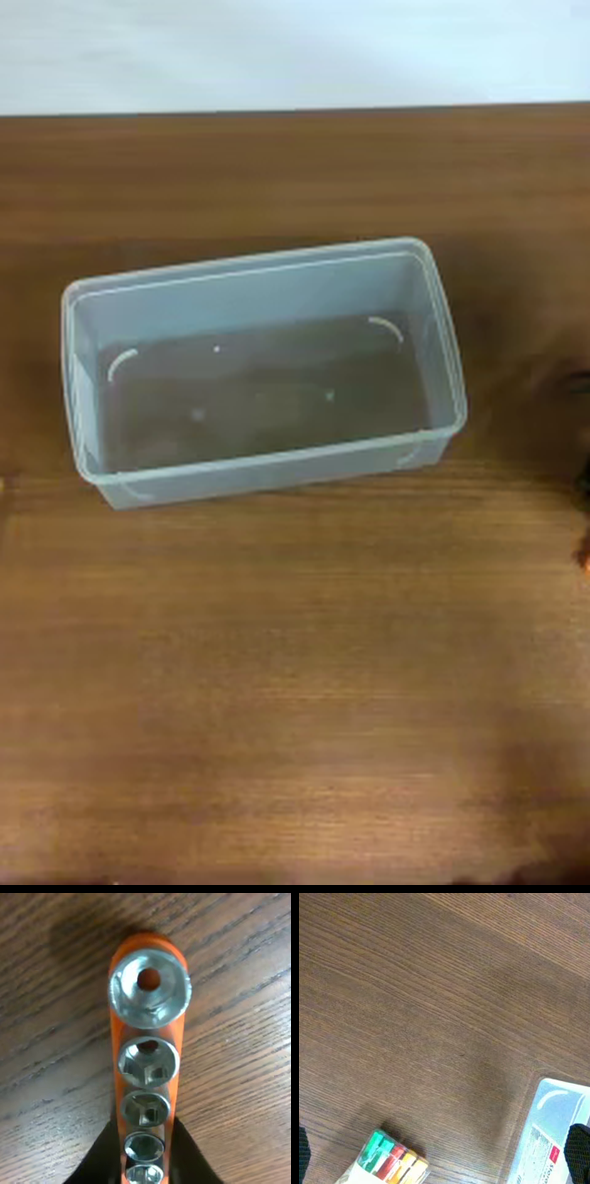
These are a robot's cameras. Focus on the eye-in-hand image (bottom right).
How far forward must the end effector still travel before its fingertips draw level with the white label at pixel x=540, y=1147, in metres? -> About 0.109 metres.
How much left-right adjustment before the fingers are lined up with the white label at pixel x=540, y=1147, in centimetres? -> About 9.3 centimetres right, I think.
